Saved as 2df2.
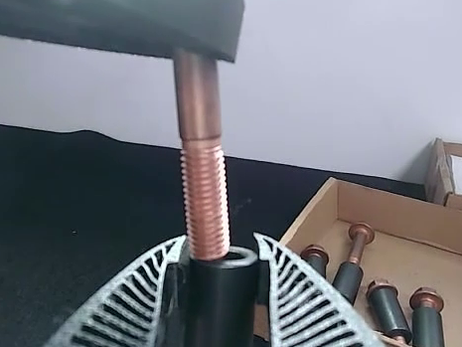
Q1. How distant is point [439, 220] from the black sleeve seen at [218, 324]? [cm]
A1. 30.1

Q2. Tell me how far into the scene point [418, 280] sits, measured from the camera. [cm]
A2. 33.8

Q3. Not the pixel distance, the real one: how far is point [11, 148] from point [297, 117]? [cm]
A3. 36.1

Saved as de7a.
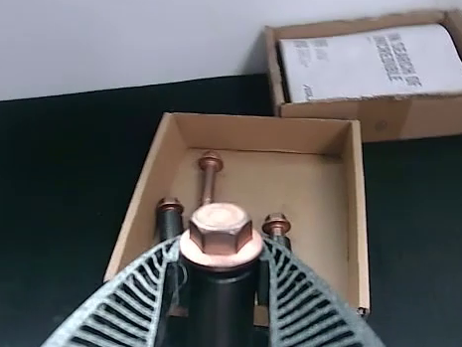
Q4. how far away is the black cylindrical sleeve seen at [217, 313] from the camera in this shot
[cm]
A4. 12.2

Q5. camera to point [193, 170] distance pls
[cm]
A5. 37.7

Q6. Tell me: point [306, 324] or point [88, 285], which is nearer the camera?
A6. point [306, 324]

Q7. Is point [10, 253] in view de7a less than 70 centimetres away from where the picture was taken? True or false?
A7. True.

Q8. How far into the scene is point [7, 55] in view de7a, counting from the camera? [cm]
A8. 44.2

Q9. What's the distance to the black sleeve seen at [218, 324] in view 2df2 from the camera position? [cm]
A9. 11.4

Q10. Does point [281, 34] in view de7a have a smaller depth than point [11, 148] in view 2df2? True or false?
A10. True.

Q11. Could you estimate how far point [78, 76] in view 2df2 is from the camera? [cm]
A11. 54.2

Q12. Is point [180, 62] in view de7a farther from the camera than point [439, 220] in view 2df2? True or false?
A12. True.

